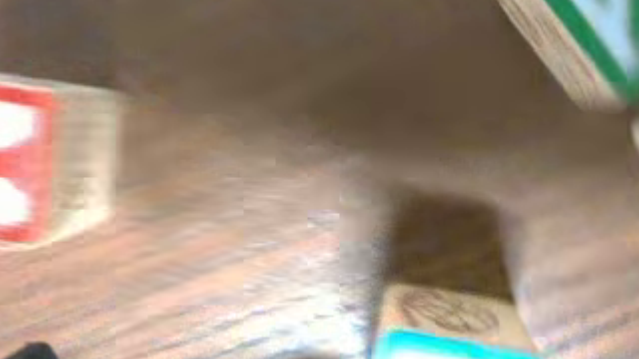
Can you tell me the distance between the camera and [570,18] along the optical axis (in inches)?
4.20

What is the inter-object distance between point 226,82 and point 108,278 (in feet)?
0.17

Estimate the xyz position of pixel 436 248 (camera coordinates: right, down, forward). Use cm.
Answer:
(2.7, 1.5, 14.5)

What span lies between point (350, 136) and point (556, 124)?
0.149 ft

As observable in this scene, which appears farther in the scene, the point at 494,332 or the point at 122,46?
the point at 122,46

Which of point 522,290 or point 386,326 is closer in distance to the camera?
point 386,326

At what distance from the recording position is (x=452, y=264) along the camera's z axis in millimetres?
145

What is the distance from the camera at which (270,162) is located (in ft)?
0.48

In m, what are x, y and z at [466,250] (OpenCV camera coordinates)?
(0.033, 0.016, 0.144)

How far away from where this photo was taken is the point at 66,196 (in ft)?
0.42

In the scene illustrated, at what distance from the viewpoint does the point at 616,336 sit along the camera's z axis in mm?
143

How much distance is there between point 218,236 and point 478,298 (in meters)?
0.06

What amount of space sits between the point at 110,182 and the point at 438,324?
0.08 meters

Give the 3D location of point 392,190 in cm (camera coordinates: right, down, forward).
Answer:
(1.7, 0.2, 14.4)

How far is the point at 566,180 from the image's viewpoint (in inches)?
5.51

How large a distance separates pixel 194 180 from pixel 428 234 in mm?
54

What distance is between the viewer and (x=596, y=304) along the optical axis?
5.61 inches

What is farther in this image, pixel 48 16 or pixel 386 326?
pixel 48 16

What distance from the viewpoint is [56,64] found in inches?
5.85

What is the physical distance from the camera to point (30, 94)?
0.12 metres

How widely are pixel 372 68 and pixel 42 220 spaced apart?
72mm
